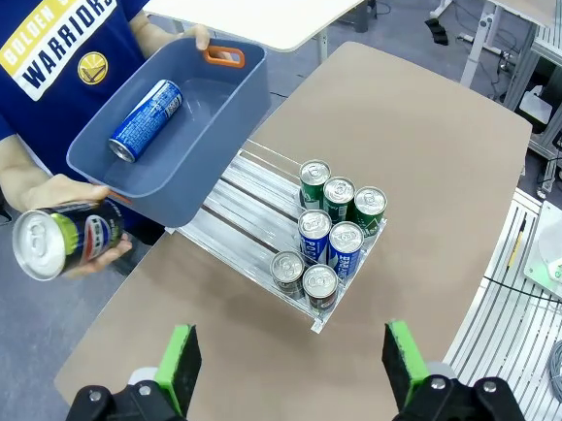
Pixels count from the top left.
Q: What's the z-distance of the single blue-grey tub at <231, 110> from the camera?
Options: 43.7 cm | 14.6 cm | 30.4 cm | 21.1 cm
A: 43.7 cm
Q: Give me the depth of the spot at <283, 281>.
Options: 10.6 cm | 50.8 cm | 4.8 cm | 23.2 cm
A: 50.8 cm
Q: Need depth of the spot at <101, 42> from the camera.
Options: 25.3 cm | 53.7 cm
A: 53.7 cm
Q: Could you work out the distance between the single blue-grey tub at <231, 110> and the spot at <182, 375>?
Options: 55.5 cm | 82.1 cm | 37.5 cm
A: 37.5 cm
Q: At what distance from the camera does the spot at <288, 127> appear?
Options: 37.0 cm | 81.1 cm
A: 81.1 cm
